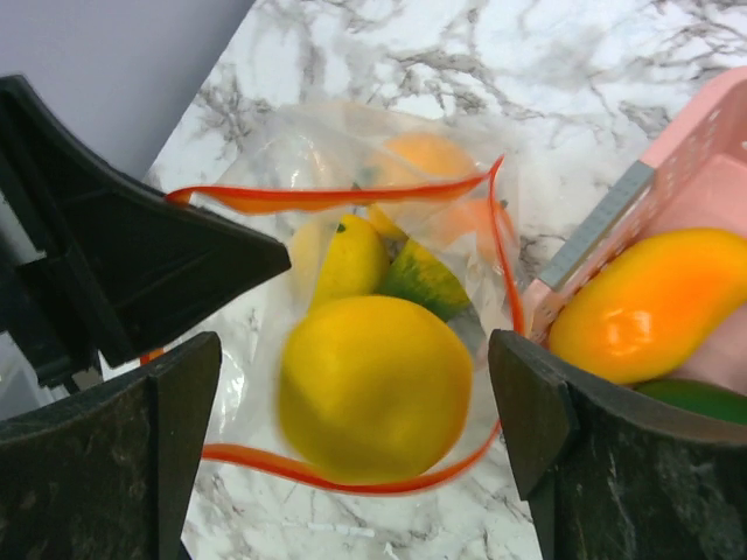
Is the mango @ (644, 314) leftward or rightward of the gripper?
Going by the photo, right.
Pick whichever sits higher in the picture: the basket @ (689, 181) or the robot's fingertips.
The basket @ (689, 181) is higher in the picture.
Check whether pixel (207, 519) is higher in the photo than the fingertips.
No.
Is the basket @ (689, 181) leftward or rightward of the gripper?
Going by the photo, right.
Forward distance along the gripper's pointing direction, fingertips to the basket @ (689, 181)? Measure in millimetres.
148 mm in the pointing direction.
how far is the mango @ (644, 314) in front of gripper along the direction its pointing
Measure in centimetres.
Roughly 5.9 cm ahead of the tips.
